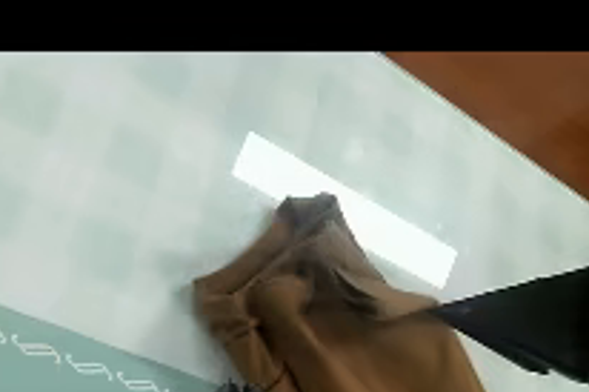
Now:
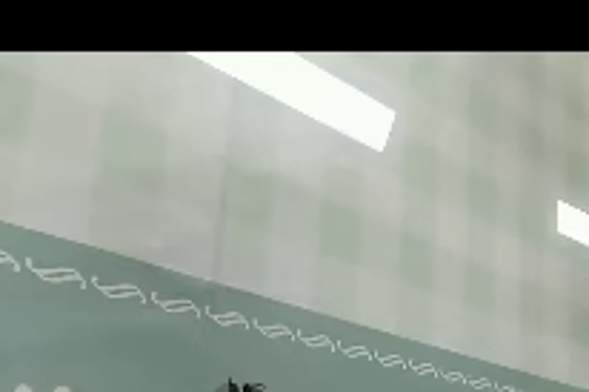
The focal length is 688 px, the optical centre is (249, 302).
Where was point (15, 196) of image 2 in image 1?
[117, 326]
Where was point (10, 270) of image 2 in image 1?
[107, 381]
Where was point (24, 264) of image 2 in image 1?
[118, 377]
